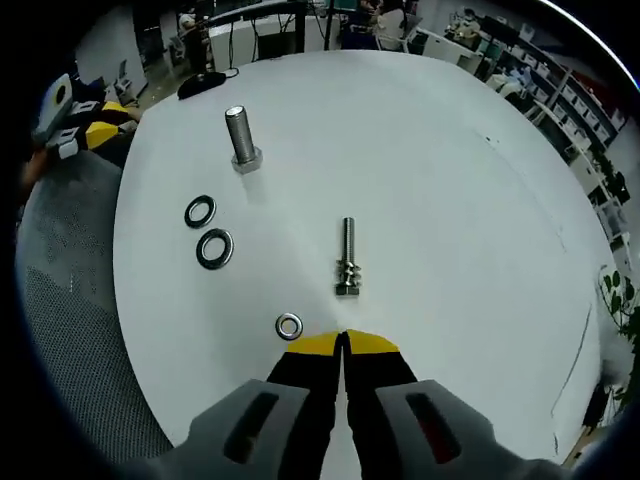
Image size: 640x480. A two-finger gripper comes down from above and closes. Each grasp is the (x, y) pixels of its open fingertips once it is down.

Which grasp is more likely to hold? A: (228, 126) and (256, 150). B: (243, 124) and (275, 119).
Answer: A

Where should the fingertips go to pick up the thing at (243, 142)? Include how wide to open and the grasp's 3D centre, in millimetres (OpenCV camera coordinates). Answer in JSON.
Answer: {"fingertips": [[211, 148], [272, 128]], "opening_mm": 60, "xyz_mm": [-83, -92, 163]}

